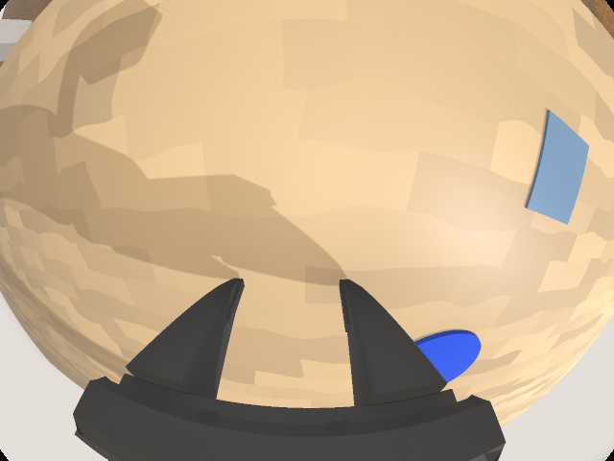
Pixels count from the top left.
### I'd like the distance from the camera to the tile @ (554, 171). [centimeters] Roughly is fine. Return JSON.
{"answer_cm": 8}

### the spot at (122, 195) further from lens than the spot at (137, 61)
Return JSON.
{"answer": true}

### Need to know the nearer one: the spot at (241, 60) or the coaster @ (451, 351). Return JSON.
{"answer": "spot at (241, 60)"}

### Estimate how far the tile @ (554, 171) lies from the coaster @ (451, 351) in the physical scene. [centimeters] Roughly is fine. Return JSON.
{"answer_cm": 14}

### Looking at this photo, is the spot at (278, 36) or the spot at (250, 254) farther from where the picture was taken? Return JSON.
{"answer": "spot at (250, 254)"}

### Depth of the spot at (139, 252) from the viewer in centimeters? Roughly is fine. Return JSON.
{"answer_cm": 12}

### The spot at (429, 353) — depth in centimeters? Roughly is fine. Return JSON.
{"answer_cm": 14}

